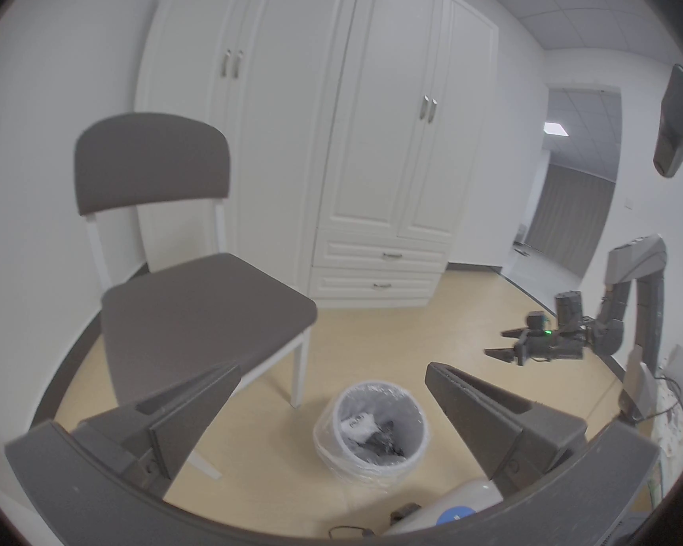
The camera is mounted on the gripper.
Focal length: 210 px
What depth would a depth sensor at the camera report for the spot at (221, 431)? (Unit: cm) Format: JSON -> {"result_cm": 46.8}
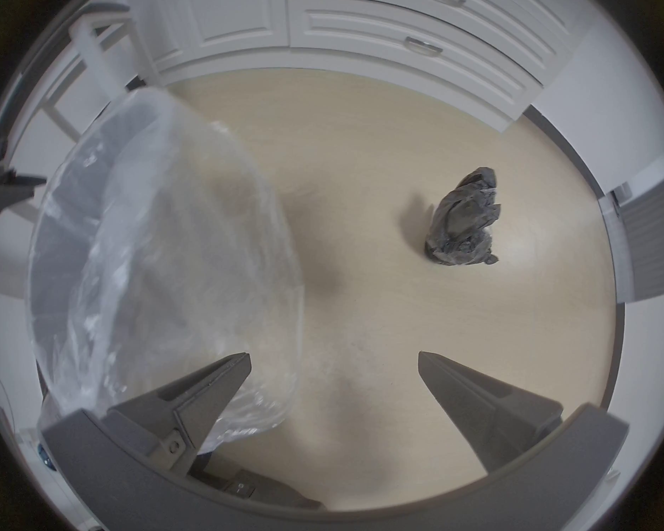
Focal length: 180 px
What depth would a depth sensor at the camera report for the spot at (211, 120)? (Unit: cm) Format: JSON -> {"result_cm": 35.8}
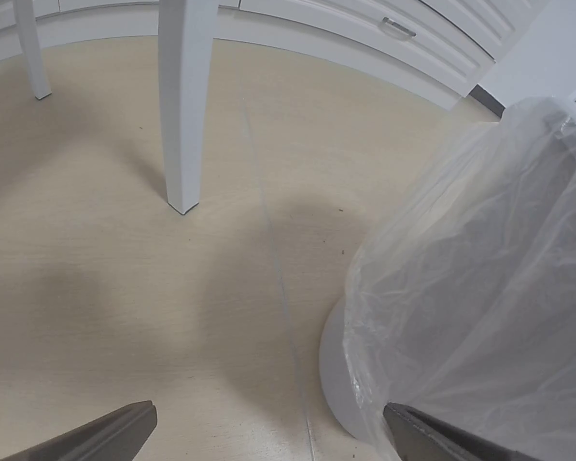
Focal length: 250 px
What depth would a depth sensor at the camera report for the spot at (56, 422)? (Unit: cm) Format: JSON -> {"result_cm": 11.4}
